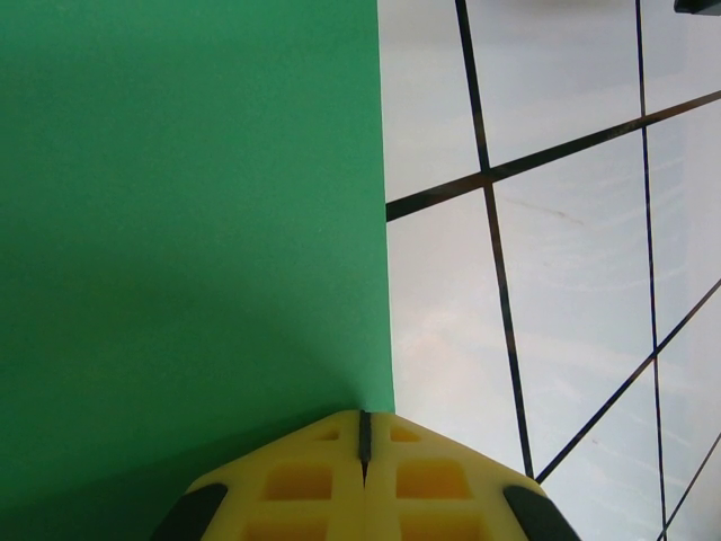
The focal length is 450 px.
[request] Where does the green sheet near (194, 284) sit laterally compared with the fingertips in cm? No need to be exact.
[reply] left: 3 cm
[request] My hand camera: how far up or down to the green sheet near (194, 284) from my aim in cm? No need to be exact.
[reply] up: 4 cm
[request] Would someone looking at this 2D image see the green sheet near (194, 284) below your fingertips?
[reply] no
